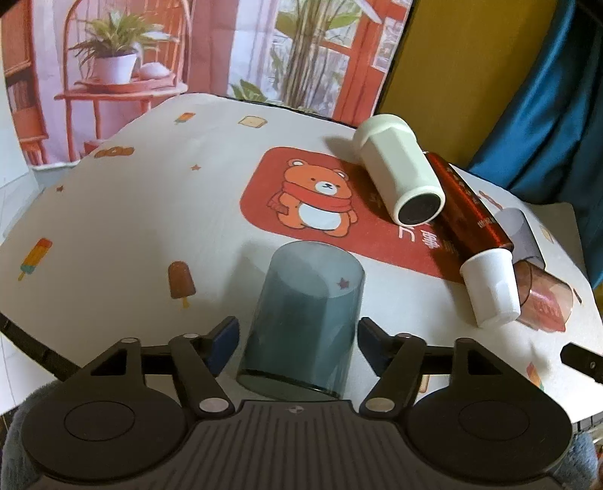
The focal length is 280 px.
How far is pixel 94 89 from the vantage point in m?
0.537

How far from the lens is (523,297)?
230 millimetres

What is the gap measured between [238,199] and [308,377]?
21.6cm

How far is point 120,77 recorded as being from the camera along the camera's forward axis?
530 millimetres

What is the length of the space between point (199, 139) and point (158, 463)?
1.305ft

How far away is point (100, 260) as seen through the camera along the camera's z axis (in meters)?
0.205

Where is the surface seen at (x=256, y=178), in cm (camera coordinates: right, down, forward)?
(-4.9, -9.1, 32.3)

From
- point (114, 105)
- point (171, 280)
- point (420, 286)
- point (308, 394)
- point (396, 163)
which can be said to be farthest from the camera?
point (114, 105)

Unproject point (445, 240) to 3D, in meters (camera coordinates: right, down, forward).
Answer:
(0.190, -0.019, 0.326)

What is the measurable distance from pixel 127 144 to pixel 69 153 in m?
0.667

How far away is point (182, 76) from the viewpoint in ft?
1.882

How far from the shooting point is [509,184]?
0.514 metres

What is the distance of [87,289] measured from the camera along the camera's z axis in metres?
0.185

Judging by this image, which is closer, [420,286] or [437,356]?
[437,356]

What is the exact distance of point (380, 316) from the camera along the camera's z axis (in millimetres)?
233

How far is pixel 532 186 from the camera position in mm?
471

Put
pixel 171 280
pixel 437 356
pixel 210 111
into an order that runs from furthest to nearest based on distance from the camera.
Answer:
pixel 210 111, pixel 171 280, pixel 437 356

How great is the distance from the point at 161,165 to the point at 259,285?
0.209 meters

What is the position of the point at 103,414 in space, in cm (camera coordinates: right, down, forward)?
(-4.6, 3.8, 4.7)

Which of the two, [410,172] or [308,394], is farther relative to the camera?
[410,172]

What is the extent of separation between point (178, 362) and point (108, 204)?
0.825 ft

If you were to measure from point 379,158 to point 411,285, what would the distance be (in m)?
0.154

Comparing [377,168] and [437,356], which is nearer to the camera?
[437,356]
